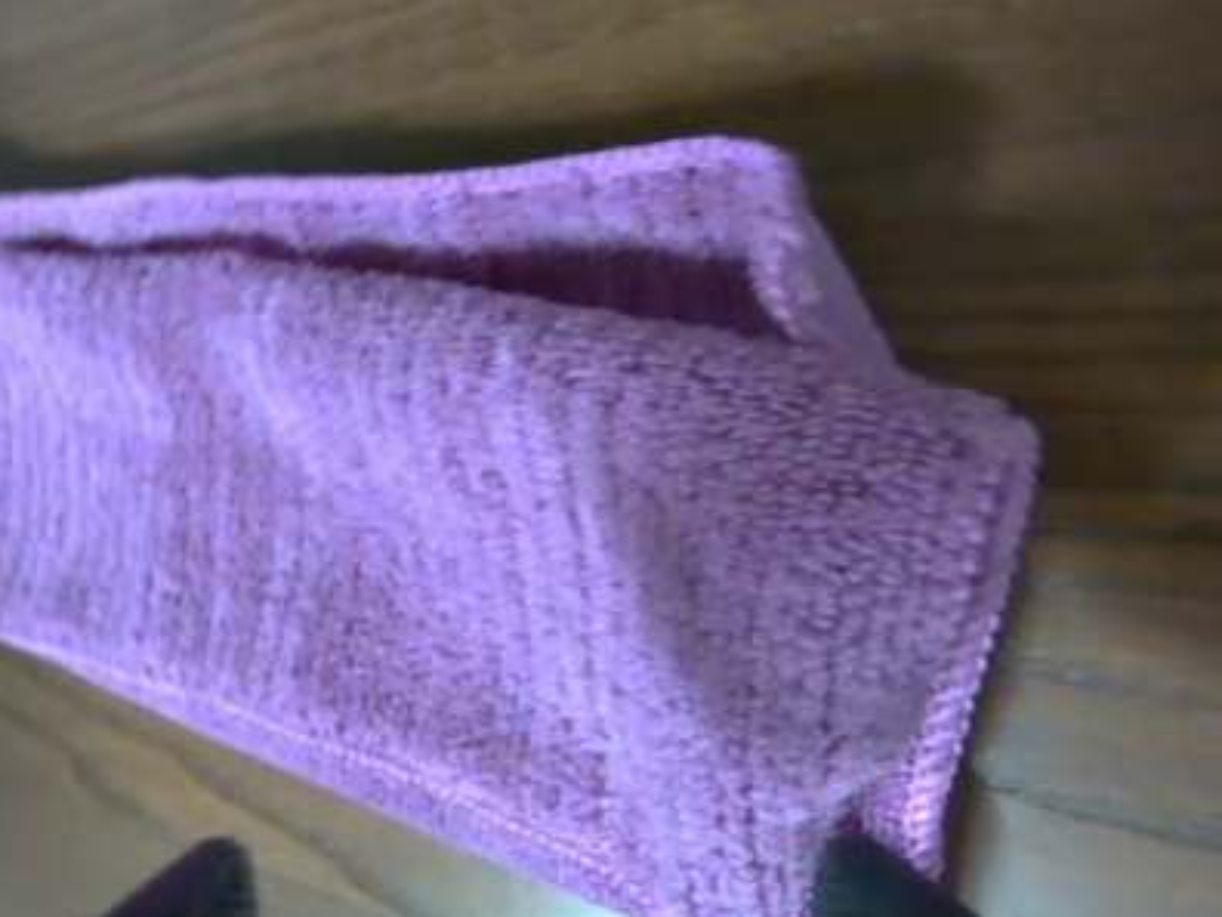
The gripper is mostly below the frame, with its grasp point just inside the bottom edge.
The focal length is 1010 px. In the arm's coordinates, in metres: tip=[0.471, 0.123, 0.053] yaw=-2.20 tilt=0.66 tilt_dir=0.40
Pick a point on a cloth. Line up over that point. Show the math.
Cloth: at (452, 470)
Spot straight below the gripper: (695, 789)
Error right in the picture ≈ -0.039 m
Error up in the picture ≈ 0.040 m
Picture right, in the arm's axes = (cos(yaw), sin(yaw)) = (cos(-2.20), sin(-2.20)) = (-0.589, -0.808)
Picture up, in the arm's axes = (-sin(yaw), cos(yaw)) = (0.808, -0.589)
Move = error right × picture right + error up × picture up = -0.039 × (-0.589, -0.808) + 0.040 × (0.808, -0.589) = (0.055, 0.008) m
New position = tip + move = (0.471, 0.123) + (0.055, 0.008) = (0.526, 0.131) m
Distance to move = √(0.055² + 0.008²) = 0.056 m
Lined up to begin with (within 0.02 m)? 0.056 ≥ 0.02, so no
